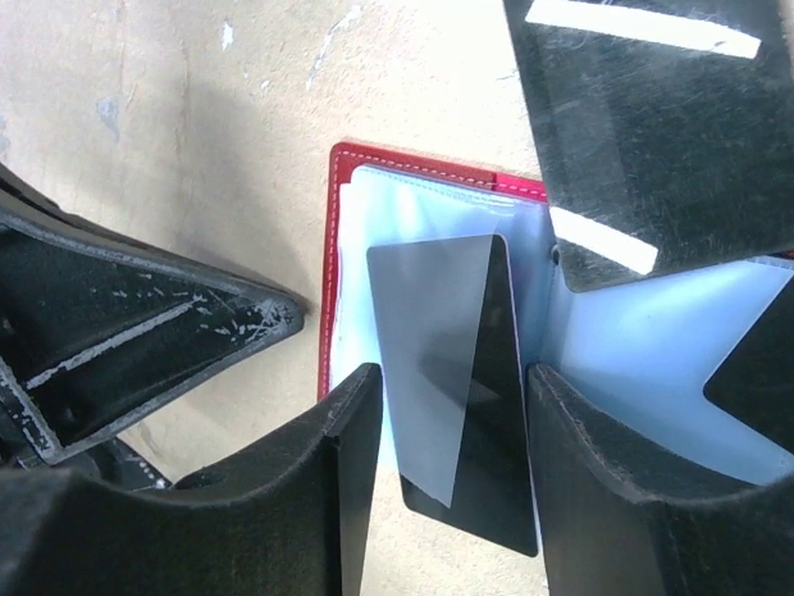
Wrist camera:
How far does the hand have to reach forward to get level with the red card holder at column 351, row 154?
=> 0.065 meters from the fingertips.
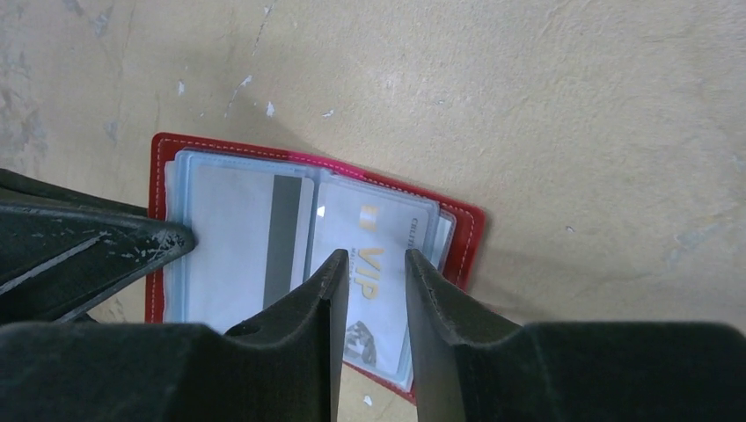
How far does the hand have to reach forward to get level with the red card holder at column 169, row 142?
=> 0.047 meters from the fingertips.
